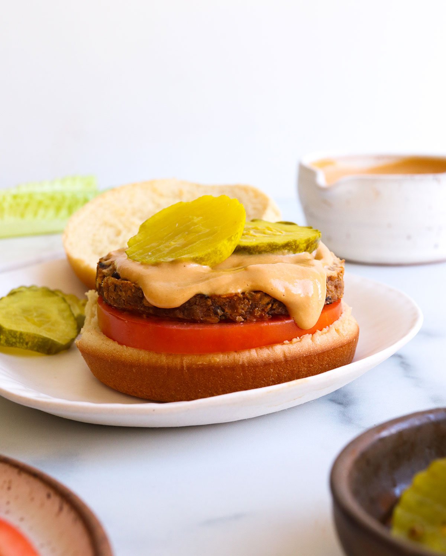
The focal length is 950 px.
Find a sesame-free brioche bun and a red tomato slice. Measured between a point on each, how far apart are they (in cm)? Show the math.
Sesame-free brioche bun: pixel (212, 366), depth ≈ 32.9 cm
Red tomato slice: pixel (202, 333), depth ≈ 32.8 cm
Offset across the image ≈ 1.2 cm
Depth offset = 32.9 − 32.8 = 0.1 cm
Distance = √(offset across the image² + depth offset²) = √(1.2² + 0.1²) = 1.2 cm
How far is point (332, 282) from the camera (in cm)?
34.8
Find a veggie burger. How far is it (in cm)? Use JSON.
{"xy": [215, 306], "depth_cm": 32.6}
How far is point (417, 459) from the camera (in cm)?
26.1
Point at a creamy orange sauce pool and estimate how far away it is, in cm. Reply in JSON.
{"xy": [238, 278], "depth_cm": 32.6}
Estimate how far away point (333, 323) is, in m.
0.354
